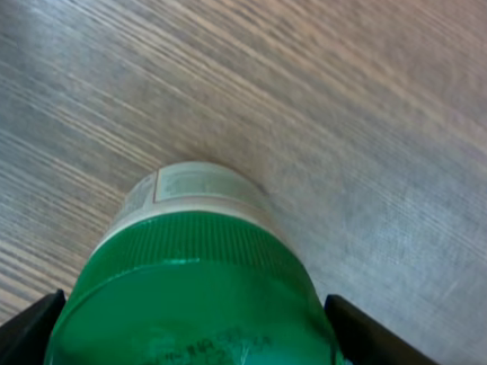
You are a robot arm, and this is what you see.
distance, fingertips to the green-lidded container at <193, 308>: 1.1 inches
